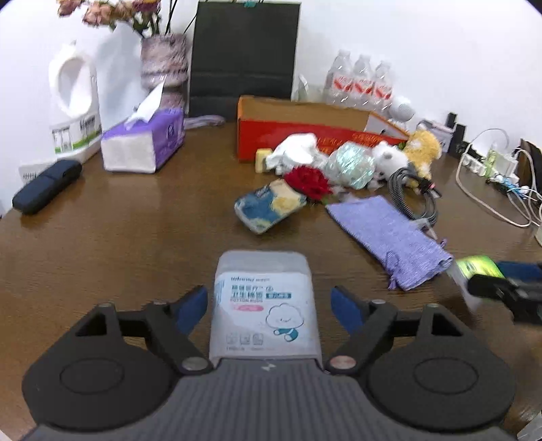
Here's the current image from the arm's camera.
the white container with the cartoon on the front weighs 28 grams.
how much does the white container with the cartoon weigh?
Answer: it weighs 28 grams.
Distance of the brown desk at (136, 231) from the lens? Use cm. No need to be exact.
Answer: about 24 centimeters
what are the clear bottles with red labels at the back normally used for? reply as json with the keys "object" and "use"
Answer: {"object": "bottle", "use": "holding drinks"}
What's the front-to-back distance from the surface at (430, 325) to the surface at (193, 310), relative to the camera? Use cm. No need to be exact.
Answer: about 4 centimeters
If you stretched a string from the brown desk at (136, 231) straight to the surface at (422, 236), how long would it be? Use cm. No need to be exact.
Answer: about 32 centimeters
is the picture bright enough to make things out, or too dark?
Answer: bright enough
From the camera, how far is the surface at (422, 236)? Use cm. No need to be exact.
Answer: about 26 centimeters
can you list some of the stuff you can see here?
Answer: there's a brown table with a white container with a cartoon on it, crumpled cloths or bags, a red box, clear bottles, cables and a purple and white box.
